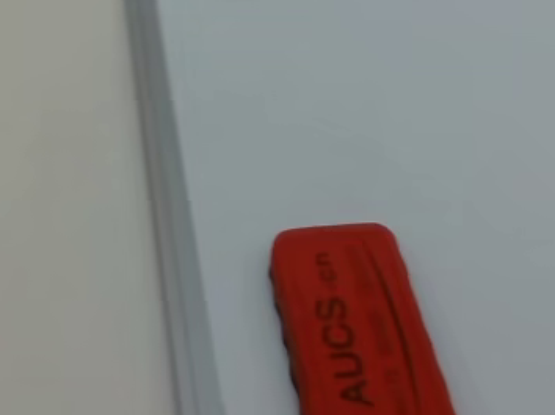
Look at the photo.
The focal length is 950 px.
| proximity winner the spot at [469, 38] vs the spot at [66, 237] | the spot at [66, 237] |
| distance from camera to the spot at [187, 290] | 415 millimetres |
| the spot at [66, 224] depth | 433 millimetres |
